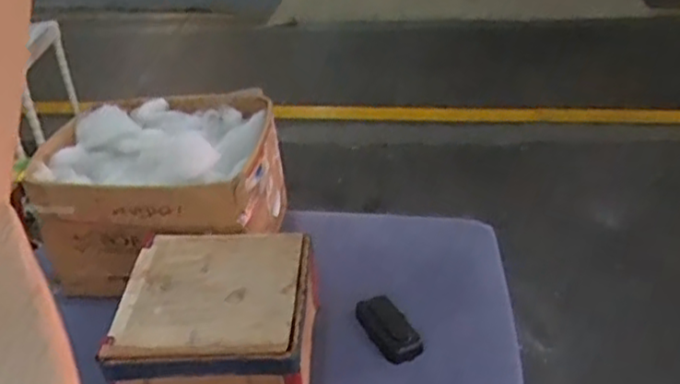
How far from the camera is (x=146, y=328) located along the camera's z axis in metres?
0.811

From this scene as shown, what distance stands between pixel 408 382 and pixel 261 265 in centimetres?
23.2

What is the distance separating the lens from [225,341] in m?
0.775

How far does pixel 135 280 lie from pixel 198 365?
152mm

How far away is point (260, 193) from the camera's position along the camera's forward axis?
102.6 cm

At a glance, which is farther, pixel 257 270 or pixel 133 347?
pixel 257 270

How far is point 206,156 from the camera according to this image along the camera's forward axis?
984mm

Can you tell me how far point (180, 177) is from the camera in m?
0.996

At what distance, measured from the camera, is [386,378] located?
90.5cm

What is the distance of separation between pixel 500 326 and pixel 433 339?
0.311ft

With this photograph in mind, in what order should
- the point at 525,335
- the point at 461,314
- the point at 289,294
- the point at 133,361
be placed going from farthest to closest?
the point at 525,335, the point at 461,314, the point at 289,294, the point at 133,361

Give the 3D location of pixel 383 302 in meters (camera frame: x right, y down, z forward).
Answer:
(0.059, 0.150, 0.980)

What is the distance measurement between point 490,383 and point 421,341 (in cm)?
10.0

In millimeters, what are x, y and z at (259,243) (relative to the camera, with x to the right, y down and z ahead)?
(-103, 65, 921)

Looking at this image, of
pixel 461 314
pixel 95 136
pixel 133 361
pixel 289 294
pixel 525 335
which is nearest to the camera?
pixel 133 361

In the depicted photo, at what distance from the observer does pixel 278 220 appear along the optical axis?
109.5 cm

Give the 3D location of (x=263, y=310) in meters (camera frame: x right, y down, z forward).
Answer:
(-0.088, 0.136, 0.826)

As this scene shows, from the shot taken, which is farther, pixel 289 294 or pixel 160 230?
pixel 160 230

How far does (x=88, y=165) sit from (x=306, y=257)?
37.4 centimetres

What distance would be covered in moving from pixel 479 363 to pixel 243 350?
32.2 cm

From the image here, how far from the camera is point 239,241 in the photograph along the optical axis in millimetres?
925

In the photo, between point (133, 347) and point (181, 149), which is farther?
point (181, 149)

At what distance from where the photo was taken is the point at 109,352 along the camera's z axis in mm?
775
